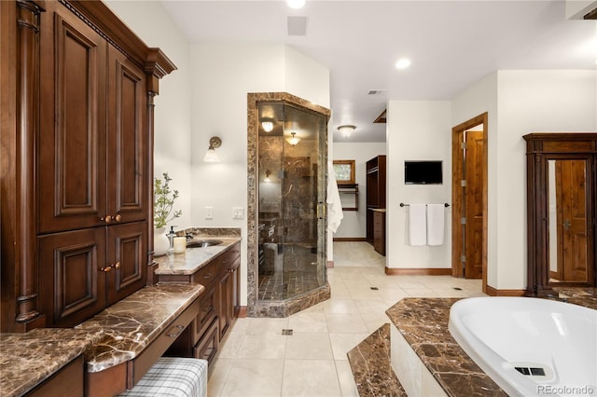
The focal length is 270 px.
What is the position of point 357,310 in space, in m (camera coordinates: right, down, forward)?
(0.66, 1.26, 2.99)

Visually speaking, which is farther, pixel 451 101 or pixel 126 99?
pixel 451 101

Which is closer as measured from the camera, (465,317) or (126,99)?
(126,99)

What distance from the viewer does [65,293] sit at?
97 cm

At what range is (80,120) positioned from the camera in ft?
3.43

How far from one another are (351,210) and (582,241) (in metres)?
4.76

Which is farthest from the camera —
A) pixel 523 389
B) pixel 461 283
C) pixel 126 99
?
pixel 461 283

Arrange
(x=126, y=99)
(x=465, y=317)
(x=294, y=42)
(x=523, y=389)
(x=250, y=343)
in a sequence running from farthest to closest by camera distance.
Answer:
(x=294, y=42) → (x=250, y=343) → (x=465, y=317) → (x=126, y=99) → (x=523, y=389)

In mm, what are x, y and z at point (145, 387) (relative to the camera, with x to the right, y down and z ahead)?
(-601, 740, 1049)

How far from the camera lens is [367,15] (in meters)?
2.38

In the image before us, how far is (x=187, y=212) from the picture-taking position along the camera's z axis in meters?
2.81

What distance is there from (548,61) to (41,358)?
483 centimetres

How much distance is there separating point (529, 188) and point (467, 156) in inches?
44.0

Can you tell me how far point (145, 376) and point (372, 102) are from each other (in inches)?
179

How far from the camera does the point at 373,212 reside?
662 centimetres

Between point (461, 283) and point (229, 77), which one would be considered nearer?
point (229, 77)

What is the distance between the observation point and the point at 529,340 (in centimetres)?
165

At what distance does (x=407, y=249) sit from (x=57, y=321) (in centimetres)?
435

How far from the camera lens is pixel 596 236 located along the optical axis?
3.09m

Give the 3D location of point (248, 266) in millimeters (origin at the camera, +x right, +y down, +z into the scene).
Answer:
(-524, 720, 2809)

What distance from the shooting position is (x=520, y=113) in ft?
10.9

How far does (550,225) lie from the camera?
320 centimetres

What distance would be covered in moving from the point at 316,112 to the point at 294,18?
3.34ft
